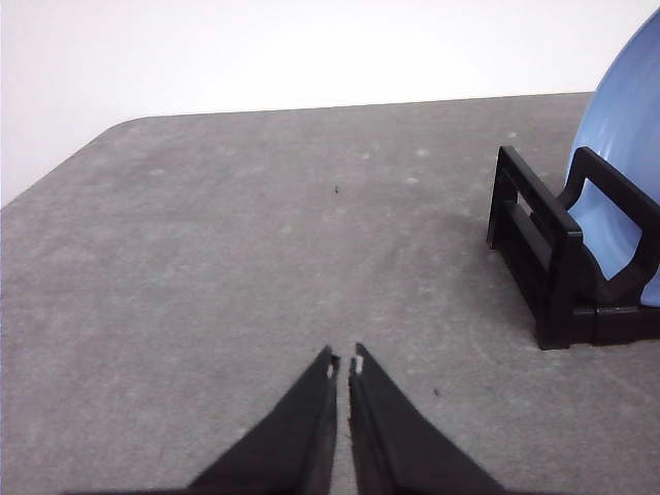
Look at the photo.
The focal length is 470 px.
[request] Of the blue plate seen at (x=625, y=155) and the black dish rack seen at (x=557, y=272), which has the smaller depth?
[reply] Pretty sure it's the black dish rack.
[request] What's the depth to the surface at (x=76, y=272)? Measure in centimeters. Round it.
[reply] I'd estimate 38 cm.
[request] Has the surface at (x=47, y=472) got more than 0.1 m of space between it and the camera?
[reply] yes
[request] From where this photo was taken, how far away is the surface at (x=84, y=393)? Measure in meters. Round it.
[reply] The depth is 0.27 m.
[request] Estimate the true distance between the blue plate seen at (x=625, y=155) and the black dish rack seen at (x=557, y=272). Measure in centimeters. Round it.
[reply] roughly 15 cm
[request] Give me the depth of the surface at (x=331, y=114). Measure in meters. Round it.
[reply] Roughly 0.68 m.
